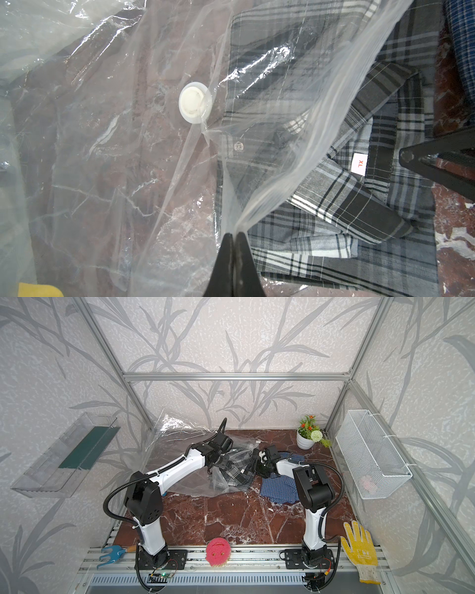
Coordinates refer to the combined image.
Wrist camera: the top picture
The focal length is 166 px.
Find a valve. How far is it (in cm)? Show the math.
Position in the image: (195, 102)
Endpoints: (190, 122), (200, 82)
Span in pixels = sqrt((200 - 190)**2 + (122 - 82)**2) = 41 px
Physical span ~ 5.8 cm
Depth = focal length * physical span / span in pixels = 166 * 5.8 / 41 = 23.5 cm
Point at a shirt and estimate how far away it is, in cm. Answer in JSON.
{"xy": [333, 200], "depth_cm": 18.0}
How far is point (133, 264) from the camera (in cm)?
25.9
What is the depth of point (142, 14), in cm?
28.1
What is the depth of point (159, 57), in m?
0.269
